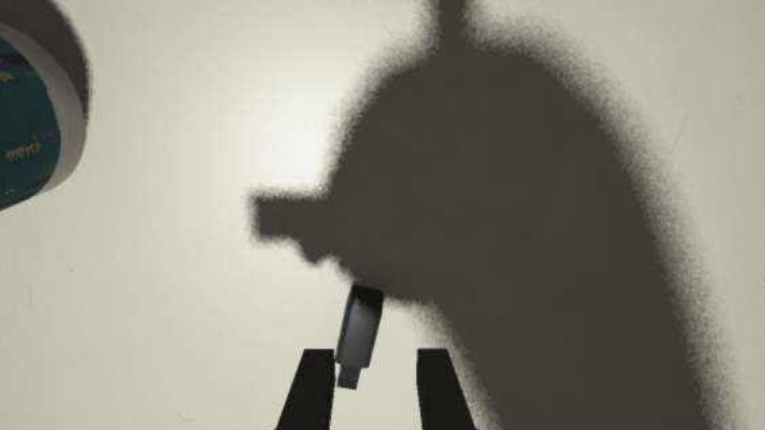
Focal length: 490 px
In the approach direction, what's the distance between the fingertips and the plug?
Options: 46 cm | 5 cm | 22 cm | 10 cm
5 cm
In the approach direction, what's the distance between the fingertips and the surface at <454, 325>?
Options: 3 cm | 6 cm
6 cm
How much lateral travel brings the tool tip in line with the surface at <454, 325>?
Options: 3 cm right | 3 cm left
3 cm right
